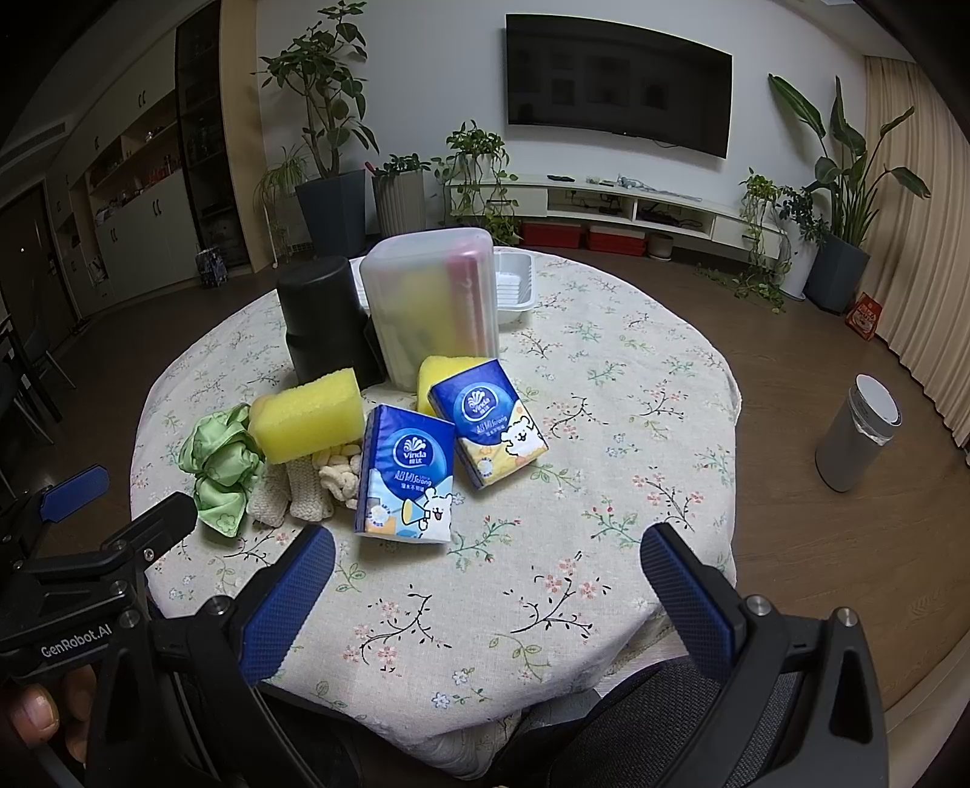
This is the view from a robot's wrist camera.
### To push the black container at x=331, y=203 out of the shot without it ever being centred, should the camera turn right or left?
Right.

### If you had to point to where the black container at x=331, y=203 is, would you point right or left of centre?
Left.

